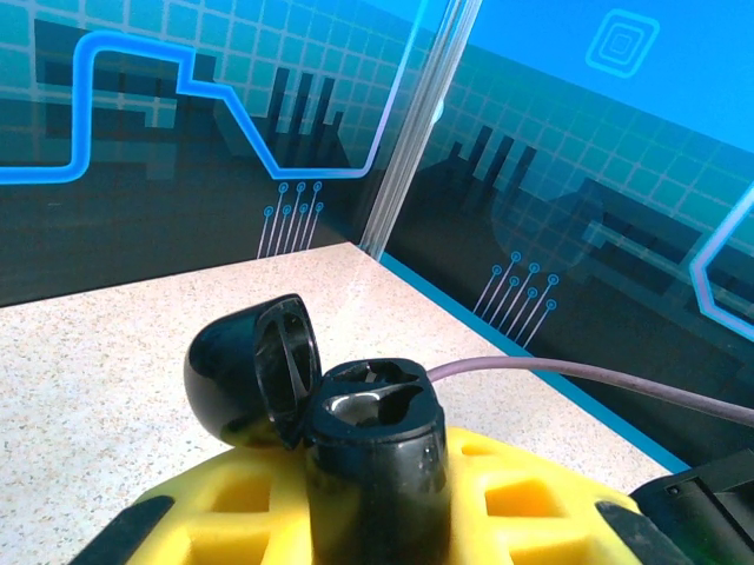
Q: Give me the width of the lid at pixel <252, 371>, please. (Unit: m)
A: Maybe 0.025 m.
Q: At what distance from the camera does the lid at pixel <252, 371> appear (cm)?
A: The lid at pixel <252, 371> sits about 6.8 cm away.
